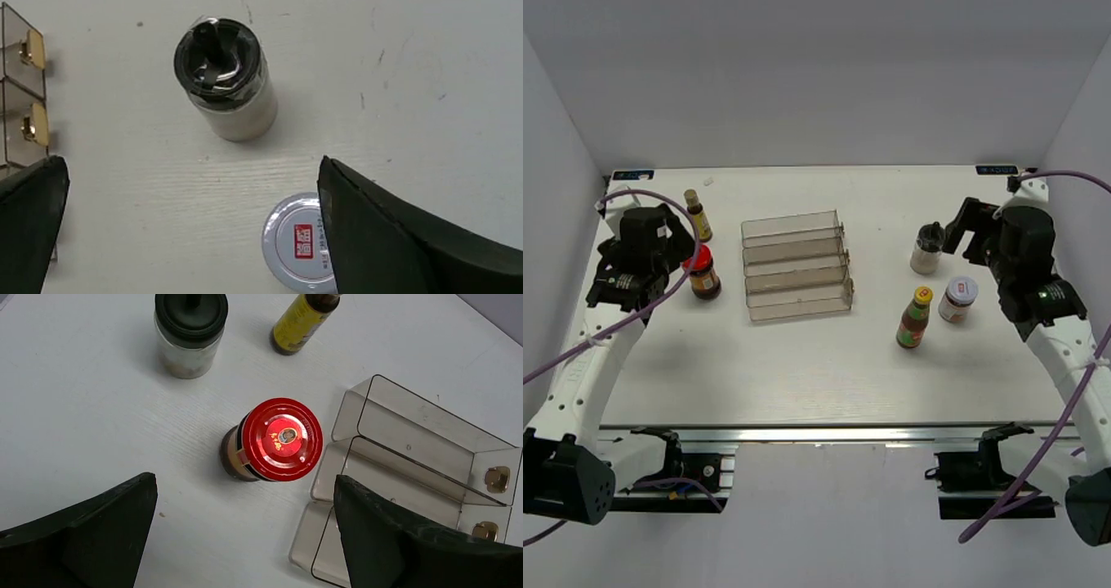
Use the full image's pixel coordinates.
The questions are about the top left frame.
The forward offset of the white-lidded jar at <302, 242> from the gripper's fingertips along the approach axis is four centimetres.
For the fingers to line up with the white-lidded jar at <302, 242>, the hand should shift six centimetres to the right.
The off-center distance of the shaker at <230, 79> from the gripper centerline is two centimetres to the right.
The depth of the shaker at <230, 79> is thirty-two centimetres.
